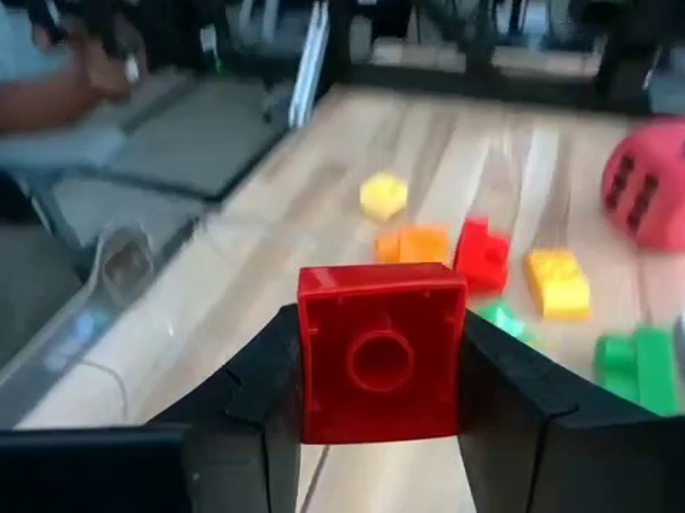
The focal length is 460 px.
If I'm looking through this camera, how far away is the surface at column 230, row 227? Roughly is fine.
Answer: approximately 0.44 metres
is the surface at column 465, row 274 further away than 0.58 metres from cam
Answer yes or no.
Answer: no
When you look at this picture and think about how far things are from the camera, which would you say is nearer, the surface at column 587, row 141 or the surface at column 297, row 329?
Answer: the surface at column 297, row 329
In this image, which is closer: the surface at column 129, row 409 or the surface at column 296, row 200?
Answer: the surface at column 129, row 409
